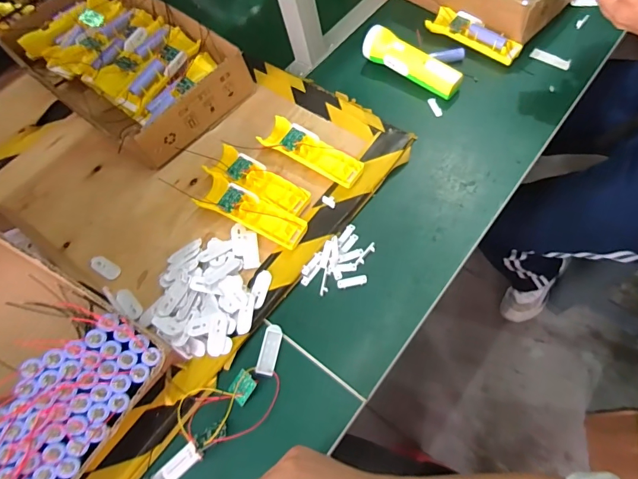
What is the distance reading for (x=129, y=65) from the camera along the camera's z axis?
66.9cm

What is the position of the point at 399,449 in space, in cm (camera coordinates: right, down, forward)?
(21.8, 55.2, 100.4)

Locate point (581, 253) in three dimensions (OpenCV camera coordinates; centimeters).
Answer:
(51.8, 2.7, 71.7)

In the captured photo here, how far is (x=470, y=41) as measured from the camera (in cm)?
63.2

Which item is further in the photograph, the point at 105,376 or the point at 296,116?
the point at 296,116

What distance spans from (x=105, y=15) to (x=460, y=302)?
1093mm

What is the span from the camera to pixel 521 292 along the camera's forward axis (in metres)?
1.090

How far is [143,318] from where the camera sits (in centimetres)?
51.8

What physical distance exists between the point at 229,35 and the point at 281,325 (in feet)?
3.527

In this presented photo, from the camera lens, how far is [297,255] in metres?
0.525

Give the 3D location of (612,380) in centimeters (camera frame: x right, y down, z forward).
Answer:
(82.4, 39.5, 100.5)

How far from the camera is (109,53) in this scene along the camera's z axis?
27.12 inches

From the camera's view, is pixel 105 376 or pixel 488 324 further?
pixel 488 324

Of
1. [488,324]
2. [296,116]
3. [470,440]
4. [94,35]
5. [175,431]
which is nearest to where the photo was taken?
[175,431]

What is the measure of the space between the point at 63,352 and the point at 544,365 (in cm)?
114.6

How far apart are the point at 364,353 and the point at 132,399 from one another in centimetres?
24.8

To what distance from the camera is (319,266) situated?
1.702 ft

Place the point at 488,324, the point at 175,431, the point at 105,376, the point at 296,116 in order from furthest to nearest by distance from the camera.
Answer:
the point at 488,324, the point at 296,116, the point at 175,431, the point at 105,376

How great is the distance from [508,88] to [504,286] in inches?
29.13

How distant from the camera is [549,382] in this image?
1052 millimetres

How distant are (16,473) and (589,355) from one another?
4.093 feet

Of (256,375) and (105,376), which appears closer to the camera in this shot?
(105,376)

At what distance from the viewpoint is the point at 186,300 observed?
505 mm
